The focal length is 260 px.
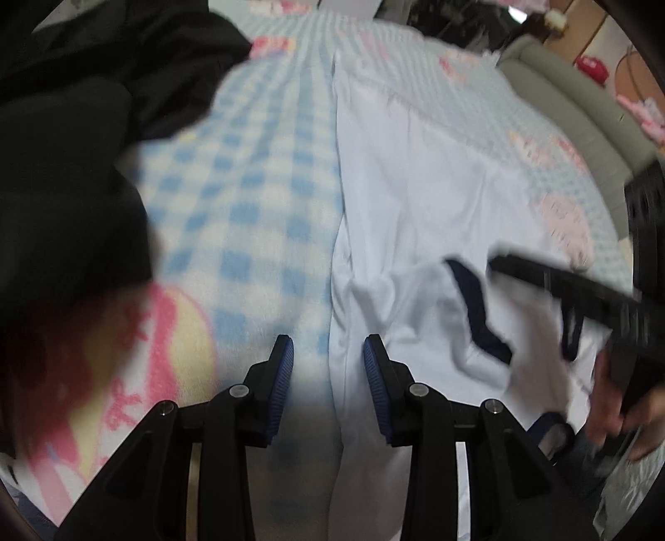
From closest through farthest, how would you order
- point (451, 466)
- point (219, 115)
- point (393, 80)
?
point (451, 466) < point (219, 115) < point (393, 80)

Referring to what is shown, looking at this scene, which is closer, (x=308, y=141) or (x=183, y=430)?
(x=183, y=430)

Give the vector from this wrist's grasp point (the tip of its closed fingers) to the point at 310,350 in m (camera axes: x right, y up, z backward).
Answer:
(-0.007, 0.001, 0.020)

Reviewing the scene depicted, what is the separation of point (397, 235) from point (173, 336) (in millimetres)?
134

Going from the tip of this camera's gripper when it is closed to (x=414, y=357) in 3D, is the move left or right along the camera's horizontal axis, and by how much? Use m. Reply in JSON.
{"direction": "right", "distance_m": 0.046}

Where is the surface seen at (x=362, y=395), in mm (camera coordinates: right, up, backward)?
(16, -55, -108)

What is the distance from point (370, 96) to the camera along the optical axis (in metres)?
0.252

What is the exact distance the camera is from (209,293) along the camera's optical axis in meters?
0.101

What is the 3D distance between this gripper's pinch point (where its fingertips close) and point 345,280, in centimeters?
3.4

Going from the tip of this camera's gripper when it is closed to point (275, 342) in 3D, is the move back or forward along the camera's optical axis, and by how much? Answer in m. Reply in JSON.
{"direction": "back", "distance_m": 0.026}

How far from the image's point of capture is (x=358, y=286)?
0.408 ft

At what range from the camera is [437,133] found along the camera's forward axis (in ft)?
1.011

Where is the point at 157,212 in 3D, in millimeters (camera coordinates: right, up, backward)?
(-99, 37, -122)

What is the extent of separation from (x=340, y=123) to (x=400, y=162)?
0.068 m

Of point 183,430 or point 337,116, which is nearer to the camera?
point 183,430

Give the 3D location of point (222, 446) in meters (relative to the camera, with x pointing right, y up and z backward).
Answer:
(-0.028, -0.045, -0.052)

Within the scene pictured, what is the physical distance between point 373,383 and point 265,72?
0.365 metres

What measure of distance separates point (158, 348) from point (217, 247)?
0.053 m

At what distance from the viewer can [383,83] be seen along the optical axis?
28.7 centimetres

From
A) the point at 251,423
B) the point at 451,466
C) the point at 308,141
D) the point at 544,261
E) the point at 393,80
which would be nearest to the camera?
the point at 451,466

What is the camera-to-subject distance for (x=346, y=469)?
0.094m

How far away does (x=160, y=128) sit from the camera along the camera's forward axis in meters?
0.147

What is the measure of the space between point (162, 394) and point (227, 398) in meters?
0.034

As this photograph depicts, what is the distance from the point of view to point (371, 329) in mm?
122

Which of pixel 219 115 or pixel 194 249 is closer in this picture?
pixel 194 249

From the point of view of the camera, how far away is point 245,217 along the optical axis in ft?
0.395

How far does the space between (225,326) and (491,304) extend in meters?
0.189
